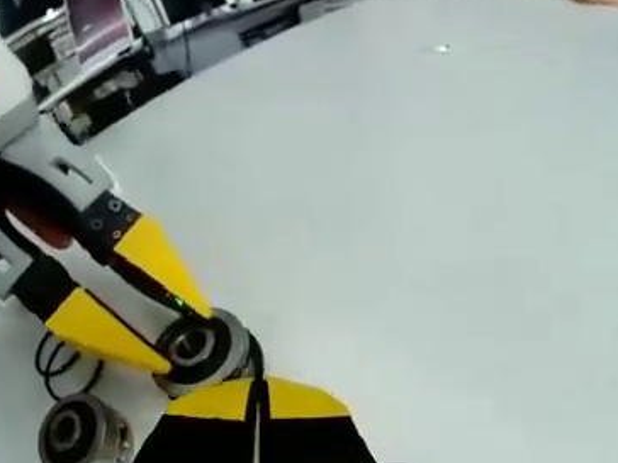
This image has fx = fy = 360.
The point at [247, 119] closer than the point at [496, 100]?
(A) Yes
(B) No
(B) No

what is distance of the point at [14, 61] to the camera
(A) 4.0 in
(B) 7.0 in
(A) 4.0 in

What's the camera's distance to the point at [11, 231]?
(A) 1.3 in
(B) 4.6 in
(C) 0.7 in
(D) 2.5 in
(B) 4.6 in

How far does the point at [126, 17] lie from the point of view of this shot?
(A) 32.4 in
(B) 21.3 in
(B) 21.3 in

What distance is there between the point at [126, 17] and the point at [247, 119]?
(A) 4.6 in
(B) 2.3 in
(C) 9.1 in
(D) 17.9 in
(D) 17.9 in

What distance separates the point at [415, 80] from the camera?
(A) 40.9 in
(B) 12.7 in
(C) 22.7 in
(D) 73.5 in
(B) 12.7 in

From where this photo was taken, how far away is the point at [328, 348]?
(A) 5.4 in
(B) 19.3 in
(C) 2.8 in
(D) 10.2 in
(A) 5.4 in

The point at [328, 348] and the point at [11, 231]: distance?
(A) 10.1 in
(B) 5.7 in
(B) 5.7 in

